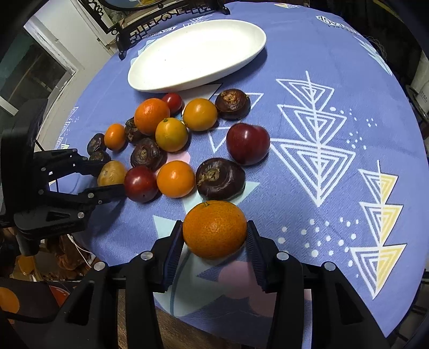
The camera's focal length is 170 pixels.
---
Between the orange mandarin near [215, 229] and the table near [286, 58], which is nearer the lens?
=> orange mandarin
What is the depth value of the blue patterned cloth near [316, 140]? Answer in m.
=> 0.149
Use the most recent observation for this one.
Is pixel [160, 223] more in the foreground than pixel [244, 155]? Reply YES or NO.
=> NO
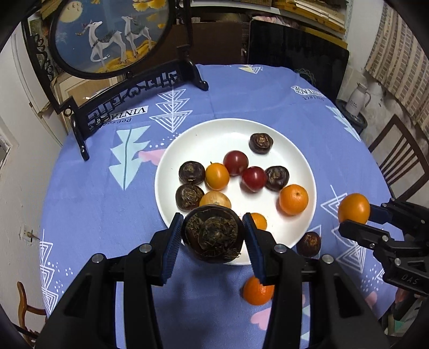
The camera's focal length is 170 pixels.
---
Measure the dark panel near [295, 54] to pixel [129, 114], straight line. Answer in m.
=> 1.837
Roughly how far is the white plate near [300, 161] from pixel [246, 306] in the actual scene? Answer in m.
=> 0.252
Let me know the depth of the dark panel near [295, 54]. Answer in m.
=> 1.252
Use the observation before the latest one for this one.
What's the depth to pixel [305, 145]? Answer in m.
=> 0.149
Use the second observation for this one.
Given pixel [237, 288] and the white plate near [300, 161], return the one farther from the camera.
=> white plate near [300, 161]
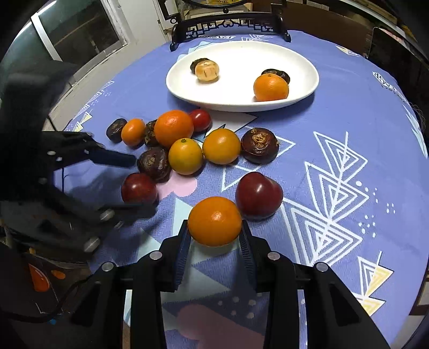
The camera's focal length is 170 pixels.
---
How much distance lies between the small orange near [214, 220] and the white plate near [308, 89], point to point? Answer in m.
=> 0.214
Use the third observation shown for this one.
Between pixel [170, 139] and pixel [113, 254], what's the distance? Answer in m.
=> 0.144
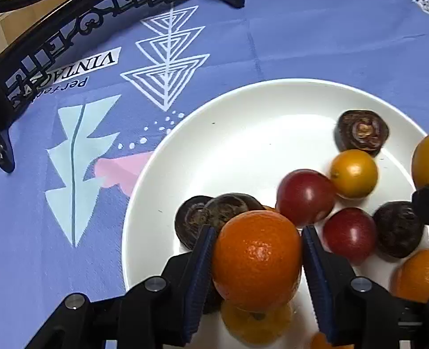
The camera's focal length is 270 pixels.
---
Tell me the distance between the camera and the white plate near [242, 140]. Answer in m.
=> 0.219
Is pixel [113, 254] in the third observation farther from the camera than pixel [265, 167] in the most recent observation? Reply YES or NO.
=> NO
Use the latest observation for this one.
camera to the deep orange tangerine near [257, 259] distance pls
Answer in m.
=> 0.094
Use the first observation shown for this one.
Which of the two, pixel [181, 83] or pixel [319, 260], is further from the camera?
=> pixel [181, 83]
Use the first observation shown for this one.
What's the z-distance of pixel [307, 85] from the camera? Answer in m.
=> 0.169
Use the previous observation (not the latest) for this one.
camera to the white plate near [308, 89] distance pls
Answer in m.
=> 0.176
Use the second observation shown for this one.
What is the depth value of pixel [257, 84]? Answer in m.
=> 0.455
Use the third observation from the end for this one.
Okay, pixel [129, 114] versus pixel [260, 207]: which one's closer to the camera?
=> pixel [260, 207]
